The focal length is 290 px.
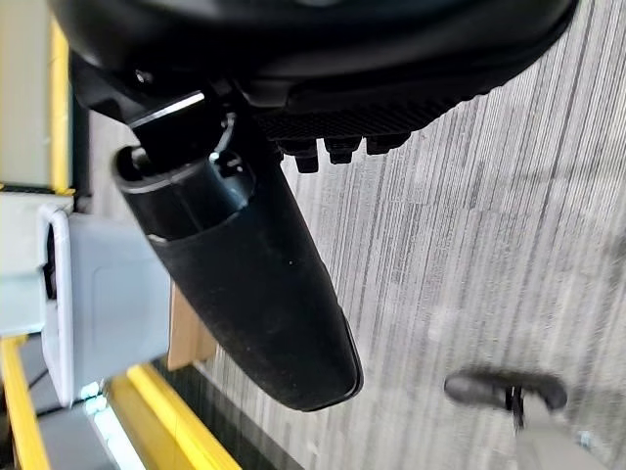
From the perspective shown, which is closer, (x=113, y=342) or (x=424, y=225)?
(x=424, y=225)

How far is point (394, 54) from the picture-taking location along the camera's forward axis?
0.049 m

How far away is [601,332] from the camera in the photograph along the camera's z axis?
0.456 metres

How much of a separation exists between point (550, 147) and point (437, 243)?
9.54 inches

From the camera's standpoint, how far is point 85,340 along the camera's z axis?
84.2 cm

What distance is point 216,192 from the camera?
0.062m

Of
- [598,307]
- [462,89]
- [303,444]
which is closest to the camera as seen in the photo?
[462,89]

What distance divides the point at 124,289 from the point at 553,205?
1.086 m

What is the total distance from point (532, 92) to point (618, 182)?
7.86 inches

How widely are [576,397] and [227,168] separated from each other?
66.4cm

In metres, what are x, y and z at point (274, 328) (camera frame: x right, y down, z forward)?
(-0.010, 0.024, 0.080)

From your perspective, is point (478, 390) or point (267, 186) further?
point (478, 390)

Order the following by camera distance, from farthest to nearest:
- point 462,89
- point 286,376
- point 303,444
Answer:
1. point 303,444
2. point 286,376
3. point 462,89

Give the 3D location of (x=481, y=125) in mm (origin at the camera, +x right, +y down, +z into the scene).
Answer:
(321, -218, 561)

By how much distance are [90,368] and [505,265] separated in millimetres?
1100

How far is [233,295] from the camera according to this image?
0.241 ft

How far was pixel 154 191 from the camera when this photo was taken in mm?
60

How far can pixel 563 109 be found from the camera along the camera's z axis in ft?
1.584

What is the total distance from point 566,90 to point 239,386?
1.259m

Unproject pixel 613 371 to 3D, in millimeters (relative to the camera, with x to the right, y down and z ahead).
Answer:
(464, 201, 444)

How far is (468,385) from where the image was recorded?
1.880 ft

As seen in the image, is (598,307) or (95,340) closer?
(598,307)

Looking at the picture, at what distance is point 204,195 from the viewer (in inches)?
2.43
